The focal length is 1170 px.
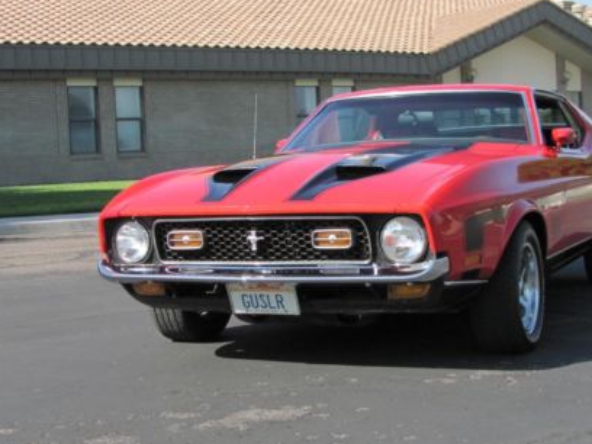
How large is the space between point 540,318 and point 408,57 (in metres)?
25.0

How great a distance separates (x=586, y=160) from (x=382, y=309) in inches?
113

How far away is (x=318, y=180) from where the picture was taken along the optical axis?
6.10 m

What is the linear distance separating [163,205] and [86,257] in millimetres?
6681

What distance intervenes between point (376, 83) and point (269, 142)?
11.6ft

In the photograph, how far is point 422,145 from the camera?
277 inches

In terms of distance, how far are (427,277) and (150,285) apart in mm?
1604

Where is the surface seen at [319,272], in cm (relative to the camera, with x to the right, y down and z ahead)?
(12, 25, 584)

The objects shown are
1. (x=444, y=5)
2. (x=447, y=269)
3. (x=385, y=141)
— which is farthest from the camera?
(x=444, y=5)

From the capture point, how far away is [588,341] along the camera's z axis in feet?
22.5

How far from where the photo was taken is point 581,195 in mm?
7826

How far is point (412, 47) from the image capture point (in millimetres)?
31557

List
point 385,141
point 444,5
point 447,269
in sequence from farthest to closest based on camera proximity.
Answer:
point 444,5 > point 385,141 > point 447,269

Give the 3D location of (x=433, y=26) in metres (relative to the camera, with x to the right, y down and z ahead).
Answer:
(3.97, -5.65, 34.31)

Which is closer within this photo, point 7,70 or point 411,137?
point 411,137

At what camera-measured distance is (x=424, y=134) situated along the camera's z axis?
754 cm

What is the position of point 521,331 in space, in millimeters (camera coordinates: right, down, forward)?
(1197, 582, 6248)

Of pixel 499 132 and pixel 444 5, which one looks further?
pixel 444 5

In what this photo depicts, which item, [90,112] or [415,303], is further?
[90,112]

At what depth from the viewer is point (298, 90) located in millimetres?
31329

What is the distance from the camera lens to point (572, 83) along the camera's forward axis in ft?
126

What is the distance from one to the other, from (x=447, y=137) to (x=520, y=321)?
5.26ft

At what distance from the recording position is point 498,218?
6.15 metres
